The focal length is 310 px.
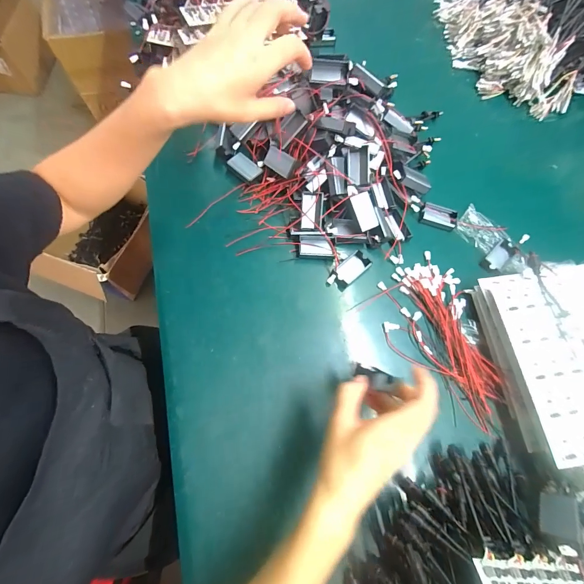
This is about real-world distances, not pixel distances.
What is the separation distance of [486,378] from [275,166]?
397mm

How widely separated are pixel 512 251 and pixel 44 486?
585 mm

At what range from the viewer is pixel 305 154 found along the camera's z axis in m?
0.441

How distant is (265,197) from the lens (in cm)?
45.9

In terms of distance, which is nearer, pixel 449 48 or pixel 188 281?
pixel 188 281

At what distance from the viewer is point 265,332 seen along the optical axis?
398 mm

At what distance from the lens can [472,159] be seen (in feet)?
2.437

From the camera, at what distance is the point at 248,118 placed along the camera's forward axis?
0.303 m

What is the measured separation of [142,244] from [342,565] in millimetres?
968

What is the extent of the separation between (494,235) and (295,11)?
0.392 meters

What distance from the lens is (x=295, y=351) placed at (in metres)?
0.392

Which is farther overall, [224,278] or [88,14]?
[88,14]

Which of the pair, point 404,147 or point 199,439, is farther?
point 404,147

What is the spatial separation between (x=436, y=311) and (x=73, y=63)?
136.2 cm

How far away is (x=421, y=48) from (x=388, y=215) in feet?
1.680

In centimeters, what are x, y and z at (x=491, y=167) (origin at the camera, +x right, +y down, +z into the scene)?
(48.7, -30.4, 75.8)

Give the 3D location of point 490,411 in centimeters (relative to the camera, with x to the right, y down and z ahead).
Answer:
(24.6, 14.8, 38.5)

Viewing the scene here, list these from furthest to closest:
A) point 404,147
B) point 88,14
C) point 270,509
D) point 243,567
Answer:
point 88,14 → point 404,147 → point 270,509 → point 243,567

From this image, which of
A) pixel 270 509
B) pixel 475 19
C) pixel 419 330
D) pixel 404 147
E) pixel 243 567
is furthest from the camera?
pixel 475 19

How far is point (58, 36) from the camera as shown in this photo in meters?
0.964

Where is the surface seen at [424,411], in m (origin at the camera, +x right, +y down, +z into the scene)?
(0.113, 0.102, 0.265)

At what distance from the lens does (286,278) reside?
16.78 inches

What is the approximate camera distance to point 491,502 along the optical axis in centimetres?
32.0
